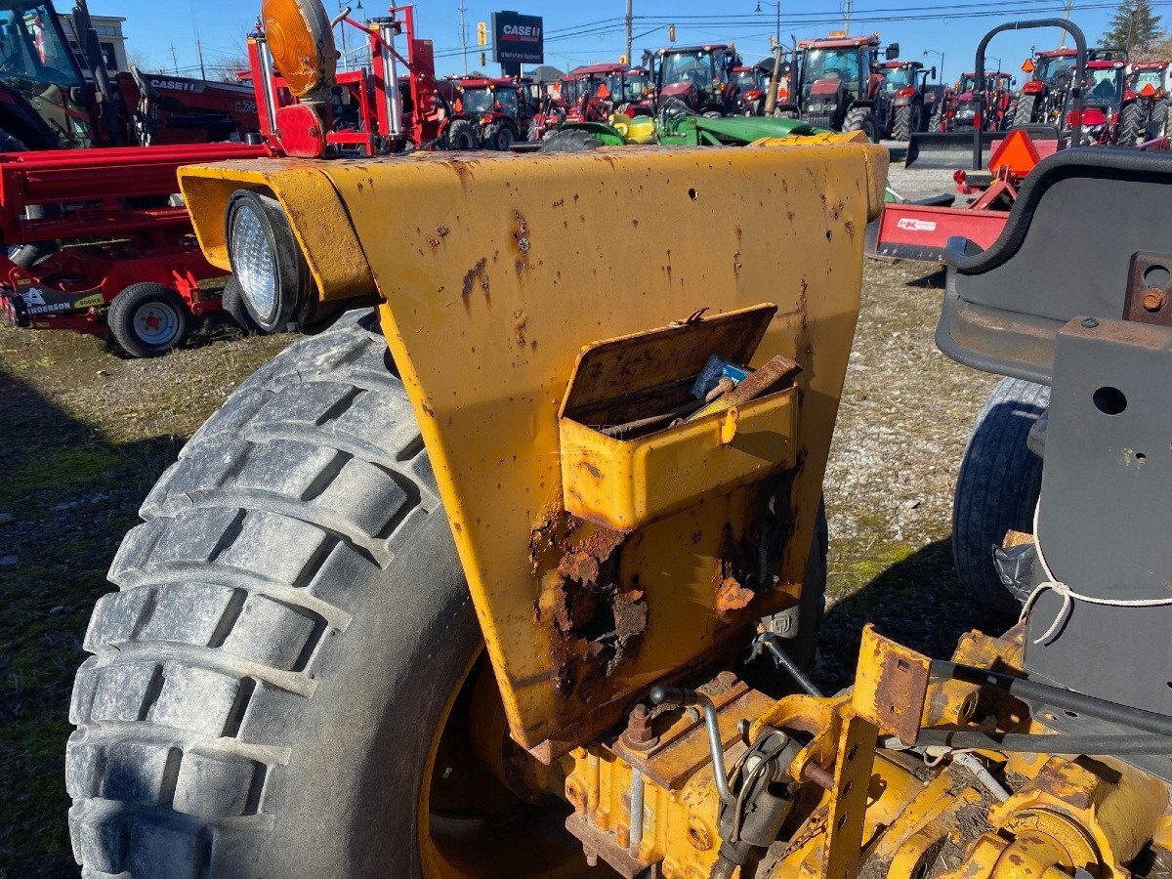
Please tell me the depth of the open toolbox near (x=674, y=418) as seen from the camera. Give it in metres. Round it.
1.52 metres
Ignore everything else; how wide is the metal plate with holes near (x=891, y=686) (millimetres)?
80 millimetres
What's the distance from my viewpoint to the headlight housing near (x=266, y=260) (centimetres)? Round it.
135 centimetres
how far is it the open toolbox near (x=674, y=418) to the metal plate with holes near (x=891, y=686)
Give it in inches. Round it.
15 inches
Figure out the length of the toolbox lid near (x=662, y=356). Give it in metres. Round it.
0.26 metres
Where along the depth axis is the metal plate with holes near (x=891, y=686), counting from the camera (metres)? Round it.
1.34 metres
